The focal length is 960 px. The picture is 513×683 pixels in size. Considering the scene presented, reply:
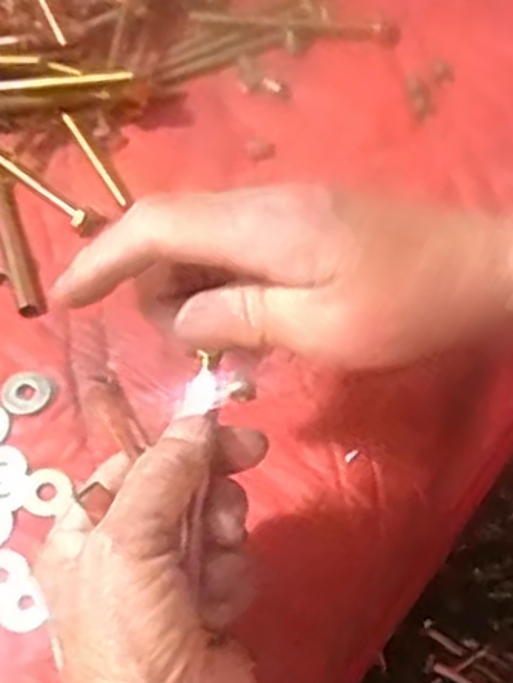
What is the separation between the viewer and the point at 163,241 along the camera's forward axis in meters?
0.31

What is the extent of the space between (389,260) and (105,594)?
0.14 meters

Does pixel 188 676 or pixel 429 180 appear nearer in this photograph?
pixel 188 676

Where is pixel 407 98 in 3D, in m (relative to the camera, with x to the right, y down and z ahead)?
(0.081, -0.127, 0.524)

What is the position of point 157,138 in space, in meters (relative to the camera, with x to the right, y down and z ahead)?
(-0.050, -0.103, 0.525)

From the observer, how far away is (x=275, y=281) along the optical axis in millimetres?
317

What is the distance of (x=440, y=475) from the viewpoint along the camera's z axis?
1.482 ft

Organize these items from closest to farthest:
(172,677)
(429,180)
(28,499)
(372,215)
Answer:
(172,677), (372,215), (28,499), (429,180)

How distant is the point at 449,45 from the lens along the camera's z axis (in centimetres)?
52.9

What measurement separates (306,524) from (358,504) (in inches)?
0.98

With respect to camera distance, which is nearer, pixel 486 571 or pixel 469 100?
pixel 469 100

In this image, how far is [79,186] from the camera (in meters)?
0.52

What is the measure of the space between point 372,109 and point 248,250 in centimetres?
24.3

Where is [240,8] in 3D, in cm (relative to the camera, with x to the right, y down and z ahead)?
(-0.7, -18.3, 56.8)

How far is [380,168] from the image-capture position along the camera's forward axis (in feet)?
1.66

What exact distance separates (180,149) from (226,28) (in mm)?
88

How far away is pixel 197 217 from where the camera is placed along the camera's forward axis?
0.31 meters

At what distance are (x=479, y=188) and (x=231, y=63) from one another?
156mm

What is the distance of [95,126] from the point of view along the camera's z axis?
20.70 inches

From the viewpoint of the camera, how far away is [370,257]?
308 mm

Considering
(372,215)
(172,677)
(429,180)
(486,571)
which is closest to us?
(172,677)

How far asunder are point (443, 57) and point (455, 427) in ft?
0.67

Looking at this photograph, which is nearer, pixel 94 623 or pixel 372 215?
pixel 94 623
